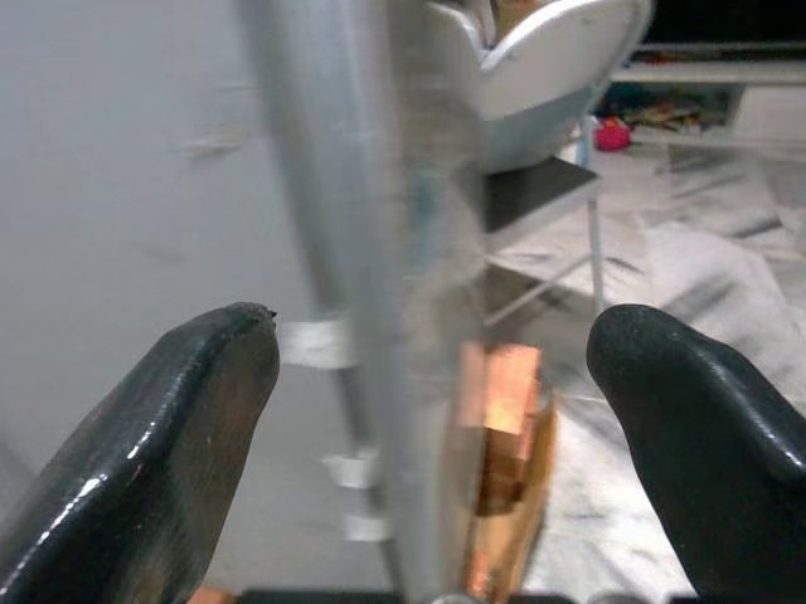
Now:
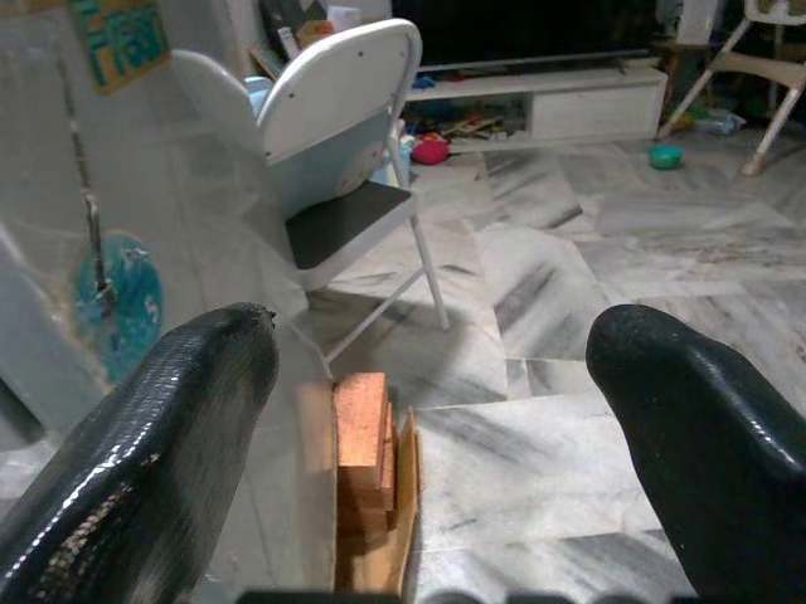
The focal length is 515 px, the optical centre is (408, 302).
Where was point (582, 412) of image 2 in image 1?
hidden
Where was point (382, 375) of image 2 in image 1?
[535, 351]
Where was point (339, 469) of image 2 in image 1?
[484, 430]
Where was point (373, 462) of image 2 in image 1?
[516, 431]
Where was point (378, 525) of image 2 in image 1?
[503, 493]
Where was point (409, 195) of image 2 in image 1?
[595, 177]
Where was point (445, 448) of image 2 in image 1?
[582, 439]
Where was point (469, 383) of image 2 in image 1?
hidden
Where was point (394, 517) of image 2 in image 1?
[522, 491]
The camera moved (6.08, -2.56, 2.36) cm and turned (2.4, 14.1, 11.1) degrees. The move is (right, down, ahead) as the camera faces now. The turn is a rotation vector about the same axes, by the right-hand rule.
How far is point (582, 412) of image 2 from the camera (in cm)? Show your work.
In image 1: hidden, so can't triangulate
Depth ≈ 103.7 cm
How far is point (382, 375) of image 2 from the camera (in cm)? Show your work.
In image 1: (535, 351)
Lens distortion: small
Corrected for the turn = (535, 351) rotated by (-2.4, -14.1, -11.1) degrees = (416, 358)
Disparity in x = 416 - 382 = 34 px
Pixels from centre = 416 - 408 = 8 px
Depth = (focal length · move right - pixels from centre · move ahead) / disparity = (515 · 6.08 - 8 · 2.36) / 34 = (3131.2 - 18.88) / 34 = 3112.32 / 34 = 91.5 cm
